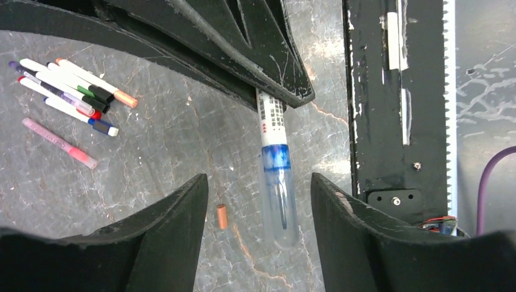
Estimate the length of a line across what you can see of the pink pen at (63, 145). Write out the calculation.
True span ≈ 12.6 cm
Endpoints: (24, 119), (95, 166)
Span in pixels = √((95 − 24)² + (166 − 119)²) = 85 px
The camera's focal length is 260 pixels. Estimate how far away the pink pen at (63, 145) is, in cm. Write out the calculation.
Distance from the camera = focal length × true span / span in pixels = 260 × 12.6 / 85 = 38.5 cm
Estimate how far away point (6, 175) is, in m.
0.389
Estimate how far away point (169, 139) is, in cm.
36.5
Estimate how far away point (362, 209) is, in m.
0.094
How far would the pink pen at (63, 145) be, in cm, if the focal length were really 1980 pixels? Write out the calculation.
Distance from the camera = focal length × true span / span in pixels = 1980 × 12.6 / 85 = 293.5 cm
